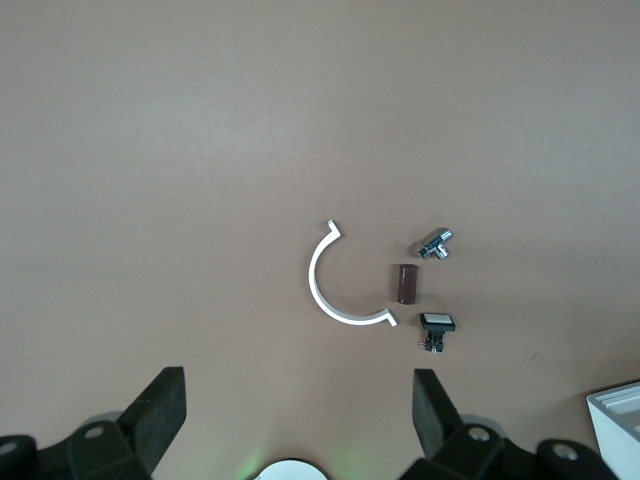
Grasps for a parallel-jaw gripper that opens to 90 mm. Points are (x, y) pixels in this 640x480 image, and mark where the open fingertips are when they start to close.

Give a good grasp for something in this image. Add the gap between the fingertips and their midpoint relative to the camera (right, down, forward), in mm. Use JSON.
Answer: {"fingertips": [[391, 281], [420, 283]], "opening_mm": 47, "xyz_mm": [135, 63, 631]}

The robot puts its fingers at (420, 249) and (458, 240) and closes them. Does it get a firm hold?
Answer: No

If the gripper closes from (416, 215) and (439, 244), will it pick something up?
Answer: No

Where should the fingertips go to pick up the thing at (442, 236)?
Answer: [[426, 232], [447, 262]]

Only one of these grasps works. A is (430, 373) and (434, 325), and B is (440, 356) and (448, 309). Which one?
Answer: B

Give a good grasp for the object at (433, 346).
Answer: [[413, 327], [458, 324]]

